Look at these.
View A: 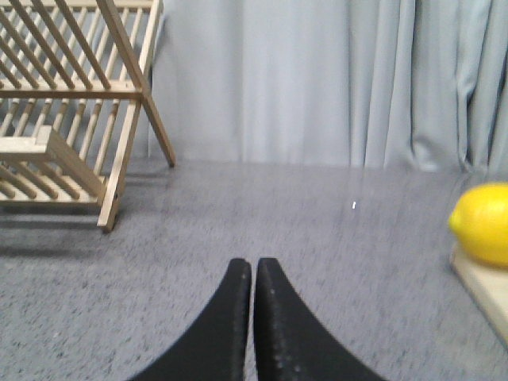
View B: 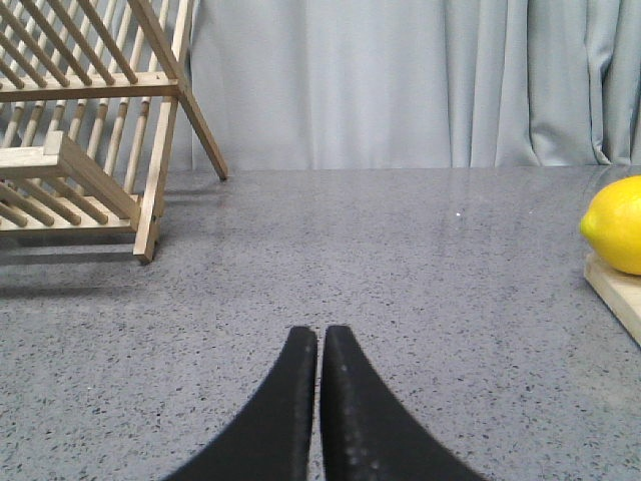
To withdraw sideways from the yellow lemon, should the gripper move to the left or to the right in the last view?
Left.

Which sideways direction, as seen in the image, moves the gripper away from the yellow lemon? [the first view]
Left.

